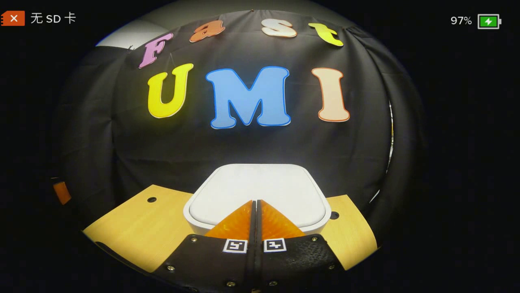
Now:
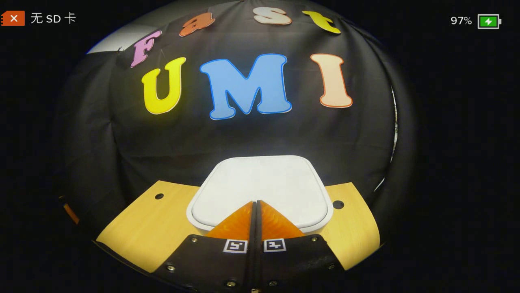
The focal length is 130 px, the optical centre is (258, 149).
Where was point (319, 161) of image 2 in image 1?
[316, 173]
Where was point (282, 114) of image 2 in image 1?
[281, 126]
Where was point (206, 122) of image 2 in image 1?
[207, 130]
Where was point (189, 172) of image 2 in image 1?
[184, 179]
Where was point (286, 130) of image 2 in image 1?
[284, 142]
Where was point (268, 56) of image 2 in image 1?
[271, 69]
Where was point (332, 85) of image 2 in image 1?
[331, 99]
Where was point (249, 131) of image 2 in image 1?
[248, 142]
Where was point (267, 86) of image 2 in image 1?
[268, 98]
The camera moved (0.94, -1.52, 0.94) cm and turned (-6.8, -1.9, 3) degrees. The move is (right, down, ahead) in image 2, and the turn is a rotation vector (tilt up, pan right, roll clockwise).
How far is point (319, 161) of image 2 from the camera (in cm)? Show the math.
Same point in image 1: (316, 173)
Lens distortion: too large to triangulate
Estimated depth: about 55.5 cm
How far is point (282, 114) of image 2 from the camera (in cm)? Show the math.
Same point in image 1: (281, 126)
Lens distortion: too large to triangulate
Estimated depth: about 49.3 cm
